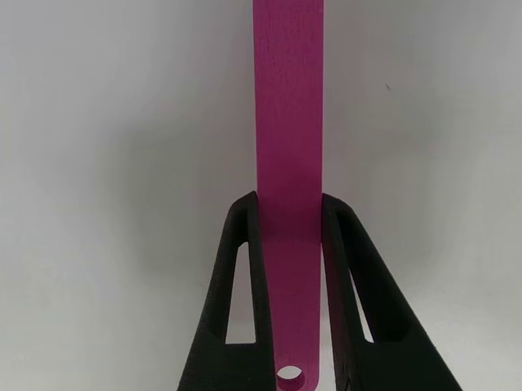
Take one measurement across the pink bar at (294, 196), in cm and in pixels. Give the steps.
True size ≈ 1.7 cm
Opposite edges: (257, 196), (321, 196)
Size in the image = 321 − 257 = 64 px
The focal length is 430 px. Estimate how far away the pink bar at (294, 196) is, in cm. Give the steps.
Distance = focal length × true size ÷ size in the image = 430 × 1.7 ÷ 64 = 11.4 cm
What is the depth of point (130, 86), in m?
0.137
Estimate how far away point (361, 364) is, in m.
0.074
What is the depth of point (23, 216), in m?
0.147
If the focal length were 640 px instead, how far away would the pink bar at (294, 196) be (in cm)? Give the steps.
Distance = focal length × true size ÷ size in the image = 640 × 1.7 ÷ 64 = 17.0 cm
